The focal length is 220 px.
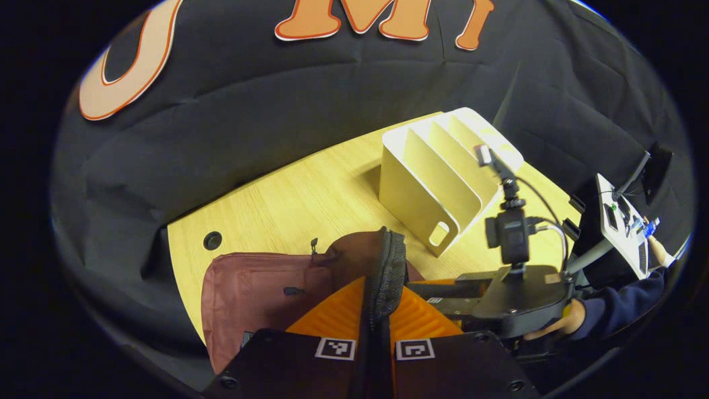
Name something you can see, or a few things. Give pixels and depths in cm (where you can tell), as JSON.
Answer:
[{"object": "dark sleeve", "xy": [619, 300]}, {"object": "cream bookshelf", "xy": [432, 179], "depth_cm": 44.3}, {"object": "wooden table", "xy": [290, 199], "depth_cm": 52.9}, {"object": "maroon schoolbag", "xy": [250, 293], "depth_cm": 28.8}]

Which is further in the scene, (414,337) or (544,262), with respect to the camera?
(544,262)

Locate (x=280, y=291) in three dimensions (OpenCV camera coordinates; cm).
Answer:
(-12.0, 16.5, 29.9)

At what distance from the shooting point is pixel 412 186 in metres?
0.38

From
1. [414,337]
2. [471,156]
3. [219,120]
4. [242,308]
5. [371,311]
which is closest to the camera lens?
[414,337]

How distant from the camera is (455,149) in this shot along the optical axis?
442 millimetres

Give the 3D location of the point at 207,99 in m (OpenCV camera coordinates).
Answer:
(-0.267, -0.198, 0.278)

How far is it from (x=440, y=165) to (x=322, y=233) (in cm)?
30.0

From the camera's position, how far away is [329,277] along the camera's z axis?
0.32 meters

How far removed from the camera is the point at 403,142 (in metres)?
0.45

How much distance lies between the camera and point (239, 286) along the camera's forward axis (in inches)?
11.41

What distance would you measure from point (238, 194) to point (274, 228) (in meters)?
0.17

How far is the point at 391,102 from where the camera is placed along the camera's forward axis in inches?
23.14

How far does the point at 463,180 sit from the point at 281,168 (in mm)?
482

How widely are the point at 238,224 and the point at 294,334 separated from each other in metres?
0.48

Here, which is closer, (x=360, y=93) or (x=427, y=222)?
(x=427, y=222)

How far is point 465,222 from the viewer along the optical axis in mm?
410

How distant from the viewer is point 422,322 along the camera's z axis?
84 mm
